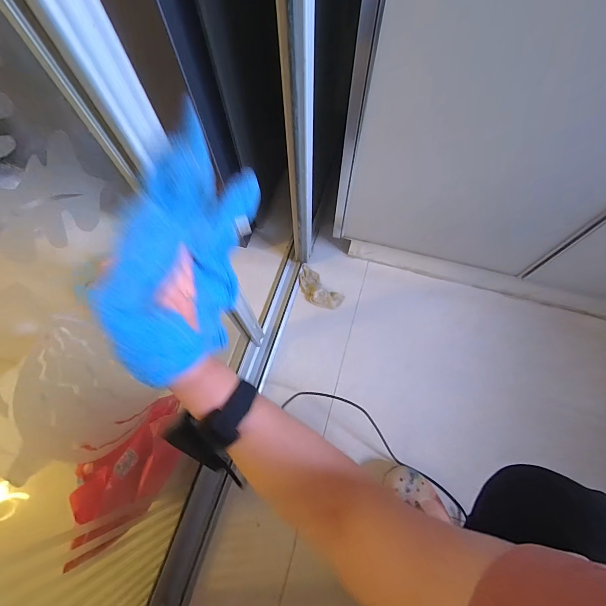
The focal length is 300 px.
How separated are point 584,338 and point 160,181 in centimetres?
91.9

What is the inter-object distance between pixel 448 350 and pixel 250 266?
0.566 meters

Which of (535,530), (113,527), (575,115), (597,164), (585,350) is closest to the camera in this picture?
(535,530)

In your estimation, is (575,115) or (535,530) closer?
(535,530)

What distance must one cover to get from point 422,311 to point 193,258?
1.994ft

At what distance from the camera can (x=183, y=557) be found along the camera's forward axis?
0.570 metres

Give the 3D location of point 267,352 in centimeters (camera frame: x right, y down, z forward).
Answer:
(-8.4, 11.7, 71.9)

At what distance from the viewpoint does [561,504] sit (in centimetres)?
26.5

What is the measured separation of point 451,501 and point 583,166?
654 millimetres

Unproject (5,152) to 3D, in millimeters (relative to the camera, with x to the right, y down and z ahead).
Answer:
(-144, -73, 147)

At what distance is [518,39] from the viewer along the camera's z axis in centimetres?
63.9

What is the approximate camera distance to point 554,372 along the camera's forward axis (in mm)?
709

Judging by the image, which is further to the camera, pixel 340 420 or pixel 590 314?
pixel 590 314

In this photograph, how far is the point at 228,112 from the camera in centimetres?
53.8

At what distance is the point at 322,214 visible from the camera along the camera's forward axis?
32.61 inches

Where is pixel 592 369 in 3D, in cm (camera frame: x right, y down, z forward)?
(66.2, 15.2, 69.2)

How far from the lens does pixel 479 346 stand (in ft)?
2.443

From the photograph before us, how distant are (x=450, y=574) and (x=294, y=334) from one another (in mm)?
564

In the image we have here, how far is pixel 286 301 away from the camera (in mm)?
767

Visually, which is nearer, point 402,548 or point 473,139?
point 402,548

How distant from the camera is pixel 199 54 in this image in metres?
0.419

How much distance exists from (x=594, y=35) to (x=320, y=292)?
67.6 cm

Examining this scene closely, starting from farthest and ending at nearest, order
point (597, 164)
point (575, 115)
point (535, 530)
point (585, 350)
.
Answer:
point (585, 350) → point (575, 115) → point (597, 164) → point (535, 530)
